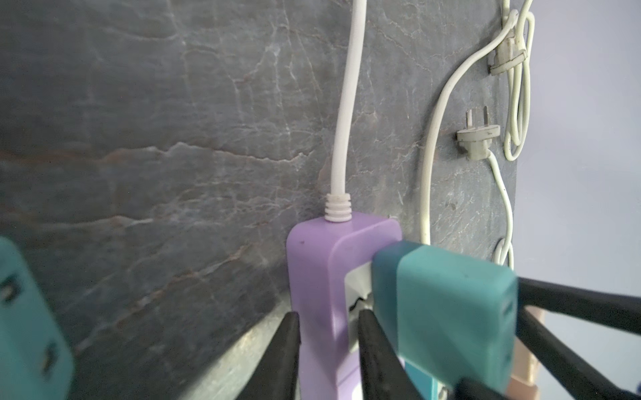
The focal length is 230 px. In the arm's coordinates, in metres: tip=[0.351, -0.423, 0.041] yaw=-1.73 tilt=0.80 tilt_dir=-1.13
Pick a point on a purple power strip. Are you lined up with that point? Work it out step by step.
Purple power strip: at (328, 247)
Where the gripper would land if it went straight down: (322, 326)
Error right in the image ≈ -0.002 m
Error up in the image ≈ 0.033 m
Image right, in the arm's axes = (cos(yaw), sin(yaw)) = (cos(-1.73), sin(-1.73)) = (-0.159, -0.987)
Image up, in the arm's axes = (-sin(yaw), cos(yaw)) = (0.987, -0.159)
Move = error right × image right + error up × image up = -0.002 × (-0.159, -0.987) + 0.033 × (0.987, -0.159) = (0.033, -0.003) m
Goal = tip + move = (0.351, -0.423) + (0.033, -0.003) = (0.384, -0.426) m
Distance to move = √(0.033² + (-0.003)²) = 0.033 m
Lined up (within 0.02 m)? 0.033 ≥ 0.02, so no
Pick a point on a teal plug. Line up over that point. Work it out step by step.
Teal plug: at (448, 293)
Where the gripper would land if it went straight down: (322, 326)
Error right in the image ≈ 0.018 m
Error up in the image ≈ 0.022 m
Image right, in the arm's axes = (cos(yaw), sin(yaw)) = (cos(-1.73), sin(-1.73)) = (-0.159, -0.987)
Image up, in the arm's axes = (-sin(yaw), cos(yaw)) = (0.987, -0.159)
Move = error right × image right + error up × image up = 0.018 × (-0.159, -0.987) + 0.022 × (0.987, -0.159) = (0.019, -0.021) m
Goal = tip + move = (0.351, -0.423) + (0.019, -0.021) = (0.370, -0.444) m
Distance to move = √(0.019² + (-0.021)²) = 0.028 m
Lined up to begin with (within 0.02 m)? 0.028 ≥ 0.02, so no
